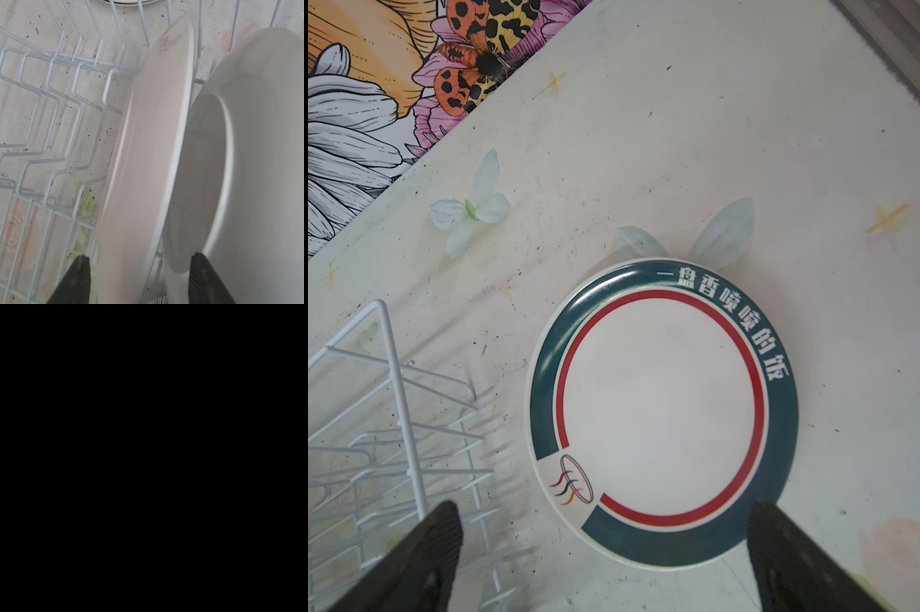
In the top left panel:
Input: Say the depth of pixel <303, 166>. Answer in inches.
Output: ~3.6 in
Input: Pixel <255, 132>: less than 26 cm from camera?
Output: yes
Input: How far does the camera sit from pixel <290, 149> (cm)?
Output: ~9.8 cm
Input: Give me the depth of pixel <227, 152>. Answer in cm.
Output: ~12.2 cm
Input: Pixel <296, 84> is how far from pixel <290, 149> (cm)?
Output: ~2.4 cm
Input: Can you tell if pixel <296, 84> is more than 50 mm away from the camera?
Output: yes
